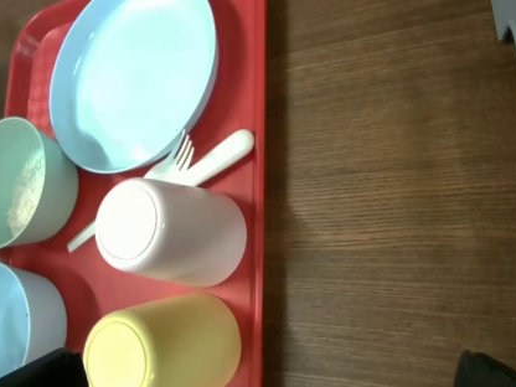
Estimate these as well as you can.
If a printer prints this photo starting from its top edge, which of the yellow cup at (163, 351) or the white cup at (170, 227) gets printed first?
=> the white cup
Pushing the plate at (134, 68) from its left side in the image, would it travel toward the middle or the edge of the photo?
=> the middle
